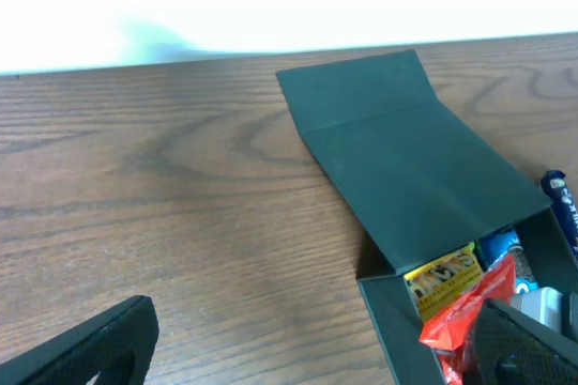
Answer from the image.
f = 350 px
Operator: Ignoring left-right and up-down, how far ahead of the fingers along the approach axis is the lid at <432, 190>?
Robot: approximately 23.6 centimeters
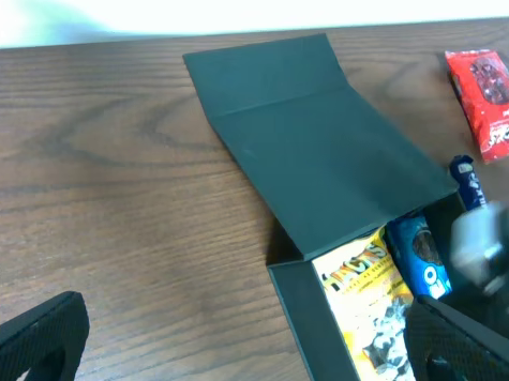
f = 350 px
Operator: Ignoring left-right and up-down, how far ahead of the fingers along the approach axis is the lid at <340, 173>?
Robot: approximately 24.2 centimeters
